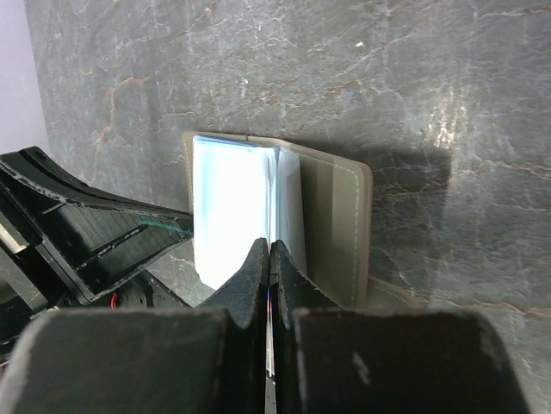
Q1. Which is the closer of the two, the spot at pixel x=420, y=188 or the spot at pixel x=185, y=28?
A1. The spot at pixel x=420, y=188

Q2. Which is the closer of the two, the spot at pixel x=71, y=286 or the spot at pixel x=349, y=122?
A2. The spot at pixel x=349, y=122

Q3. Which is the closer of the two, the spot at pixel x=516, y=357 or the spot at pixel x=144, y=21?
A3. The spot at pixel x=516, y=357

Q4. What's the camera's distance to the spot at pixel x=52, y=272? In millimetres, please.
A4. Approx. 205 millimetres

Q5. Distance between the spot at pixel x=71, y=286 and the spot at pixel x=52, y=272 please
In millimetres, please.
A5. Approx. 14 millimetres

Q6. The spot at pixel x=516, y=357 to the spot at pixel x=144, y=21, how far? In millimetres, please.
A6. Approx. 295 millimetres

